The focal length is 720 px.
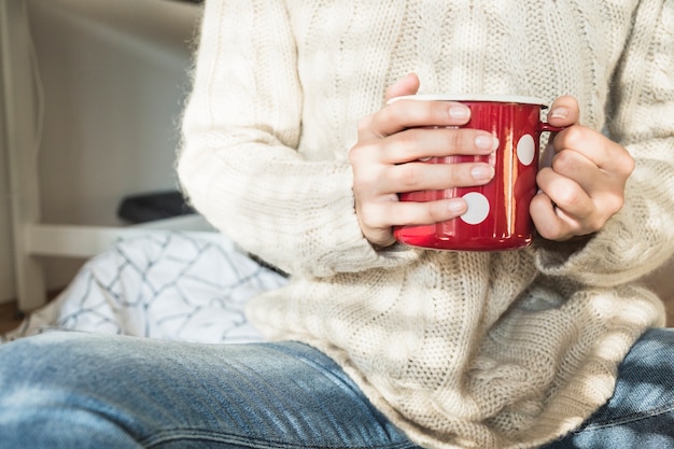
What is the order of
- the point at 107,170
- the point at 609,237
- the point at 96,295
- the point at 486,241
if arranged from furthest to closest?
the point at 107,170 → the point at 96,295 → the point at 609,237 → the point at 486,241

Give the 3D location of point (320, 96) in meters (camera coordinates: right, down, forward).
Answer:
(-0.02, -0.12, 0.69)

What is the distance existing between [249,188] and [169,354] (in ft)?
0.62

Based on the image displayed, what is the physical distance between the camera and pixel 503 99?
17.1 inches

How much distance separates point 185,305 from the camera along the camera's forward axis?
140 centimetres

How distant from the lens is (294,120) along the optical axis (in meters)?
0.72

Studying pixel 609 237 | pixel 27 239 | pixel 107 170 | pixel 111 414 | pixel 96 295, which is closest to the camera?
pixel 111 414

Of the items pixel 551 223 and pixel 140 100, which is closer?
pixel 551 223

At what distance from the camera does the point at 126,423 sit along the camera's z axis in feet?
1.25

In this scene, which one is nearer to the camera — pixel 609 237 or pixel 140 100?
pixel 609 237

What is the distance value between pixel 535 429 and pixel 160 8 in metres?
1.61

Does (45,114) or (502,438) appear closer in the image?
(502,438)

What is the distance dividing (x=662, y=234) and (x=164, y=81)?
1900 mm

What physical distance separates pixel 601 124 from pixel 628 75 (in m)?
0.07

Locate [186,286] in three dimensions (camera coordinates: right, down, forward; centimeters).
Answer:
(-30, 13, 145)

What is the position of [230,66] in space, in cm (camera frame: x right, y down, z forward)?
(-10, -15, 70)

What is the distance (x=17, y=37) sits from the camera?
1.64 meters

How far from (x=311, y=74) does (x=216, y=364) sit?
0.31 meters

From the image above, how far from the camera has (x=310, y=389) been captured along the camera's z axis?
1.85 ft

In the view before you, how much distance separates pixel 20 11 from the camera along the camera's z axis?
1638 millimetres

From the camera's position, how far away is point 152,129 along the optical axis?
2230mm

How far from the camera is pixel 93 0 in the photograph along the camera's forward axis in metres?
1.87

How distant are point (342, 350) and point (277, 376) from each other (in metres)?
0.10
